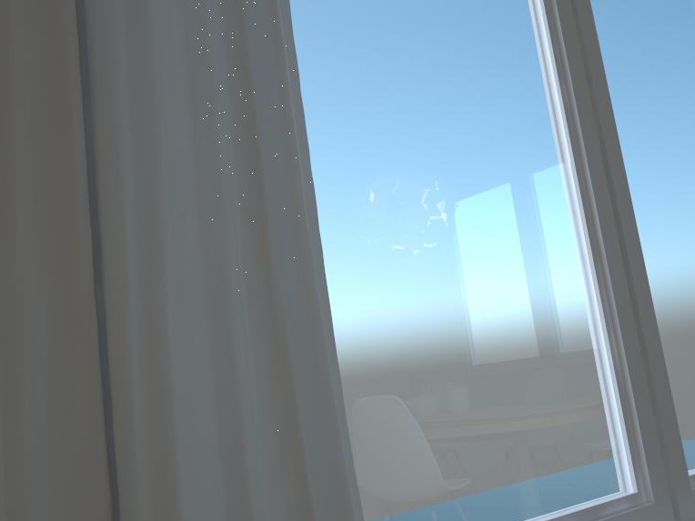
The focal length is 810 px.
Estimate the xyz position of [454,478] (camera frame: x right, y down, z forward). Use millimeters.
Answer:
(208, 420, 1597)

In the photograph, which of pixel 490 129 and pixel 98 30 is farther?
pixel 490 129

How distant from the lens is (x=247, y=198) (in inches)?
48.3

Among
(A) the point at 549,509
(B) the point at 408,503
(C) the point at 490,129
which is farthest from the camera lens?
(C) the point at 490,129

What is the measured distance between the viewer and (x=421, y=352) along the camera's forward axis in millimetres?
1611

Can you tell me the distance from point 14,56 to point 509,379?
1156 mm

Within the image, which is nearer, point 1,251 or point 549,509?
point 1,251

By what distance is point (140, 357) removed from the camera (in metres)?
1.07

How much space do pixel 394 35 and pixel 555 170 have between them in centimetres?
55

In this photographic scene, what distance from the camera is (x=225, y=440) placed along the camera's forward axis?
1.12 meters

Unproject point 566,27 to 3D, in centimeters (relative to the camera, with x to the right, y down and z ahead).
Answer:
(58, -61, 206)

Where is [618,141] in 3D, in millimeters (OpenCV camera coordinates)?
(718, -315, 2090)

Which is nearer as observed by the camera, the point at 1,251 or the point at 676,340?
the point at 1,251

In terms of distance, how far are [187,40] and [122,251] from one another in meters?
0.37

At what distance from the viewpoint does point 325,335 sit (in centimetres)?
134

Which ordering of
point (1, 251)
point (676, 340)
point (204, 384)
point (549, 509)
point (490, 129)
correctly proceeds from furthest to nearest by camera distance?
point (676, 340) > point (490, 129) > point (549, 509) > point (204, 384) > point (1, 251)

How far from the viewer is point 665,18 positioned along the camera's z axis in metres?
2.44

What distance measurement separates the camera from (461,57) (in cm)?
185

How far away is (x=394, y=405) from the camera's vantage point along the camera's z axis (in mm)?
1548

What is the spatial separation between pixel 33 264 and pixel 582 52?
5.18ft

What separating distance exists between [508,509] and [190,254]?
0.90 meters

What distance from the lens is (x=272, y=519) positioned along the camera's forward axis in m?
1.14

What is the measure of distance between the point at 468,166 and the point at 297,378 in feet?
2.46
